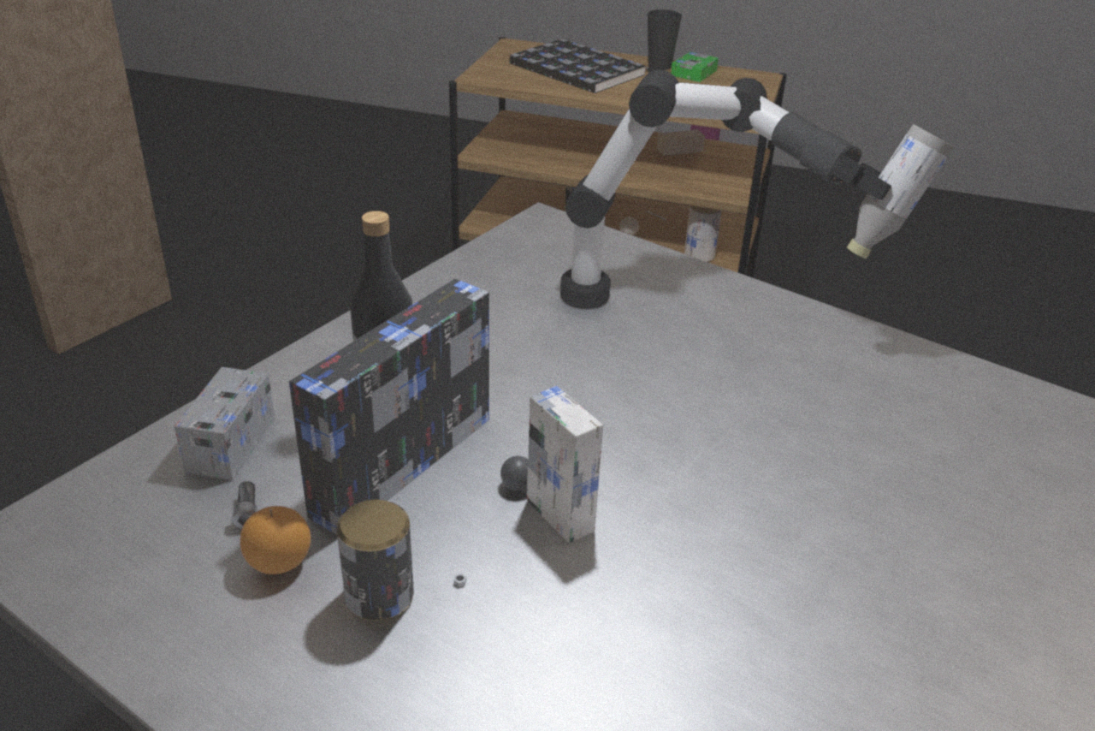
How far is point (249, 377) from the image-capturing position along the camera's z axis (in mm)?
1318

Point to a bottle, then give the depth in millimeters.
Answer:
(903, 190), 1375 millimeters

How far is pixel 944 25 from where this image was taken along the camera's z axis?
351.7 cm

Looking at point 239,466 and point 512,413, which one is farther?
point 512,413

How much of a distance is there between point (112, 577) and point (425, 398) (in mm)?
395

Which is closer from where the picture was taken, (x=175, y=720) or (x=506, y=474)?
(x=175, y=720)

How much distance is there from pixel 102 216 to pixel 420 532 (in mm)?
1928

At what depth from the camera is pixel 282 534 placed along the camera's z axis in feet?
3.629

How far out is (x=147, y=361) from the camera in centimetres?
276.3

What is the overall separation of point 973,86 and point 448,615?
10.501ft

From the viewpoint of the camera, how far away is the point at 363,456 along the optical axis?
1.171 meters

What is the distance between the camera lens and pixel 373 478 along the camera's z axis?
1204mm

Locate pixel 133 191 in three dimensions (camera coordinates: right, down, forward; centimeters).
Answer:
(-110.8, -46.6, 278.0)

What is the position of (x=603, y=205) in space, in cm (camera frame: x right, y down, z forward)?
(8.2, -23.3, 151.7)

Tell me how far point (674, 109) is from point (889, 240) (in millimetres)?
2254

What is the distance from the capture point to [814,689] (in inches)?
40.89

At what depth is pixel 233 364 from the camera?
2766 millimetres

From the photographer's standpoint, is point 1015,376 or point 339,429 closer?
point 339,429

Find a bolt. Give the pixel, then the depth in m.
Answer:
(244,504), 1.187 m
